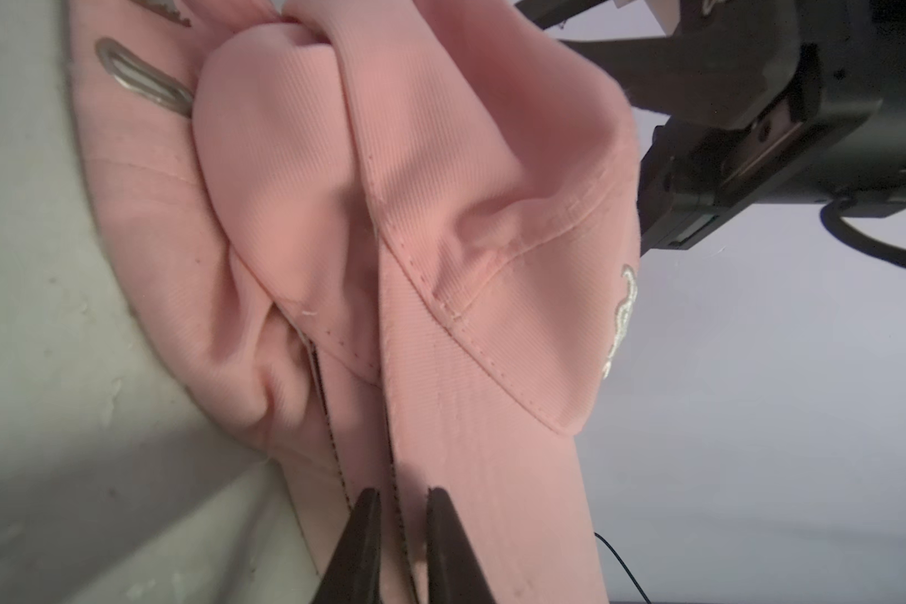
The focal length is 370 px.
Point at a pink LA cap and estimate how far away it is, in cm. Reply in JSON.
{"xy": [382, 212], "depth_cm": 9.3}
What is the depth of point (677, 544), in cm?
50.3
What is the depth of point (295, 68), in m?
0.09
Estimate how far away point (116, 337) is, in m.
0.08
